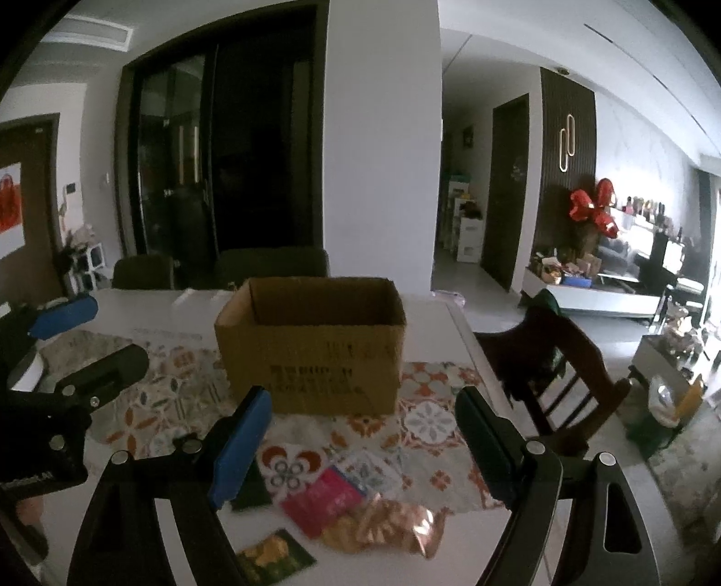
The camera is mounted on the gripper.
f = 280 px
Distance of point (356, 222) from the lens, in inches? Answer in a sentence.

Relative to the camera, point (356, 222) sits at a depth of 56.0 in.

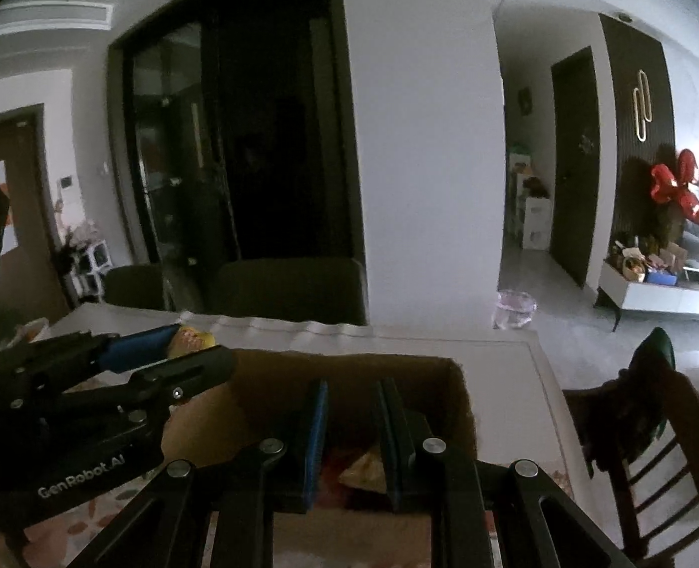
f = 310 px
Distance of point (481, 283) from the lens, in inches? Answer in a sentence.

Relative to the camera, point (481, 283) sits at a depth of 50.7 in.

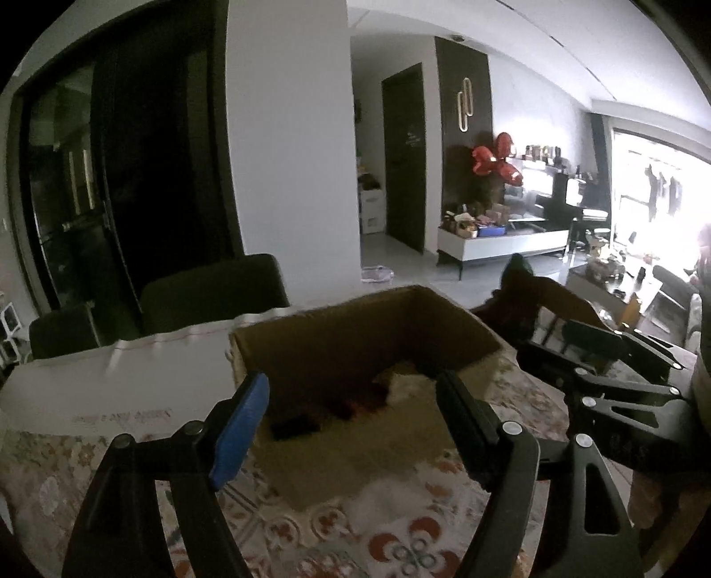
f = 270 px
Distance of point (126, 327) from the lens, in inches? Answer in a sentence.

Relative to the camera, point (126, 327) sits at a depth of 49.0 in.

